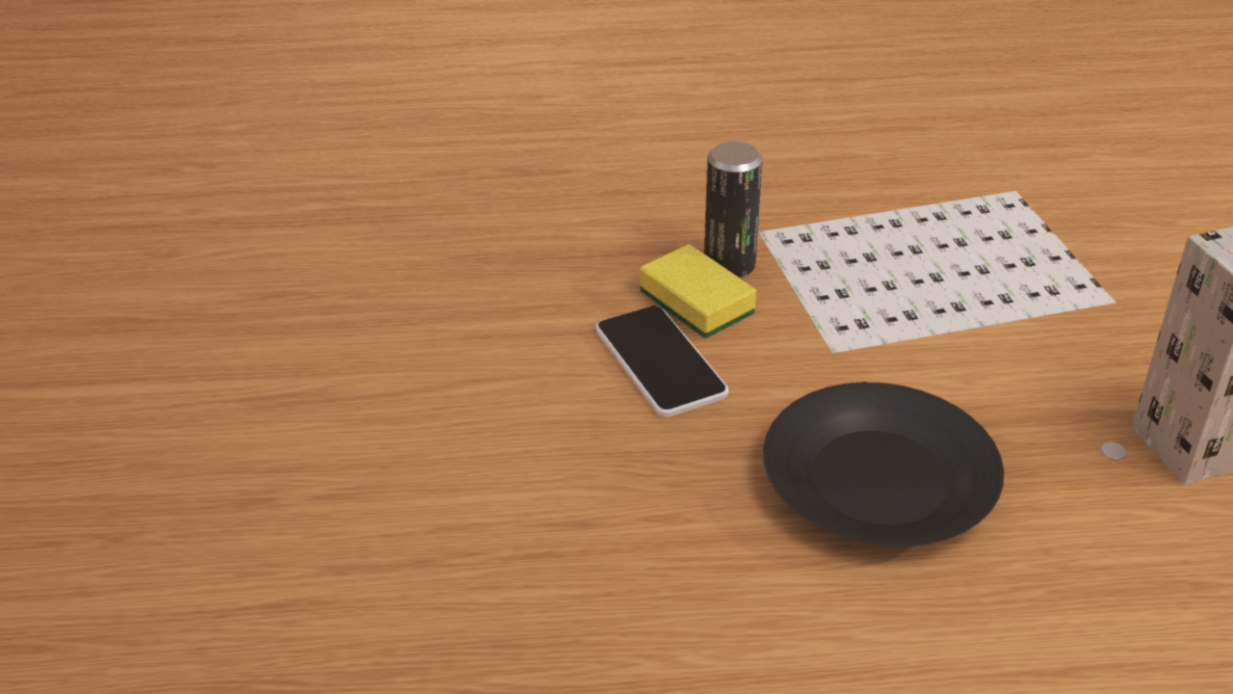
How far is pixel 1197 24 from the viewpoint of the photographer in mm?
1849

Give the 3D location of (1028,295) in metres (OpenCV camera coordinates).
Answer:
(0.407, -0.051, 1.390)

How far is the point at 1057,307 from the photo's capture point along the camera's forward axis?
1.374 meters

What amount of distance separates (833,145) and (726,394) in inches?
18.41

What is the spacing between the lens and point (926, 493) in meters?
1.172

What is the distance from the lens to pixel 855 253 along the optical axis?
1.448 meters

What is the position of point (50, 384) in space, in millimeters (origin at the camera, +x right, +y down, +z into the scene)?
(-523, 34, 1299)

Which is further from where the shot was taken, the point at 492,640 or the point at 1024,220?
the point at 1024,220

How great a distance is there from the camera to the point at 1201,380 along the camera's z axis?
1.131 metres

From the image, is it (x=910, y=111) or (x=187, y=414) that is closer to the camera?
(x=187, y=414)

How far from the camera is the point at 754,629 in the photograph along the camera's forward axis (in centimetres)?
106.5

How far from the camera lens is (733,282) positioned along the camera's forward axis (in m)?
1.361

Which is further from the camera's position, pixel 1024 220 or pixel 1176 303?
pixel 1024 220

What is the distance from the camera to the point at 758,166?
134.0 cm

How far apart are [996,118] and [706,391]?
2.044 feet

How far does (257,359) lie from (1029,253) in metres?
0.780

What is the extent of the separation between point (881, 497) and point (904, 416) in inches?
3.88
